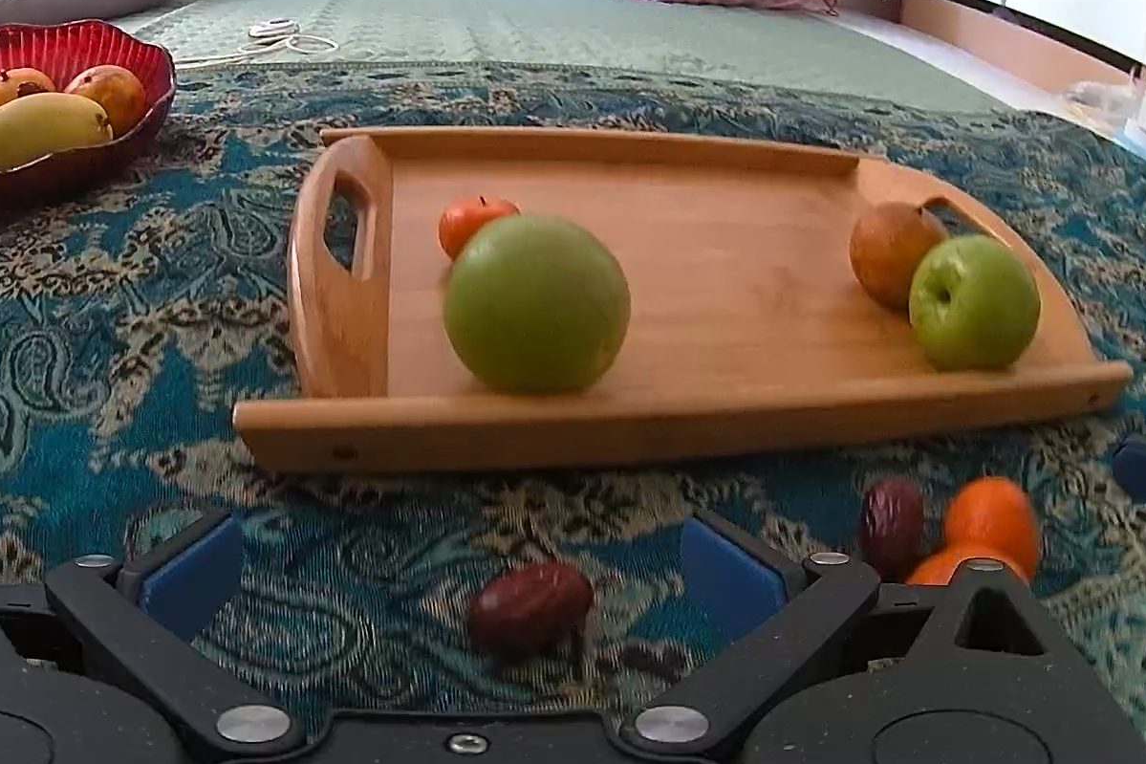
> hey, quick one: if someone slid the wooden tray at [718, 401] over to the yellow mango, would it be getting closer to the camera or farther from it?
farther
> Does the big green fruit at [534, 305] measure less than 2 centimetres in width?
no
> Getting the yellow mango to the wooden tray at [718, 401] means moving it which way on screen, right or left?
right
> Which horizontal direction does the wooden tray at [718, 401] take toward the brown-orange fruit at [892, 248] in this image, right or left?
right
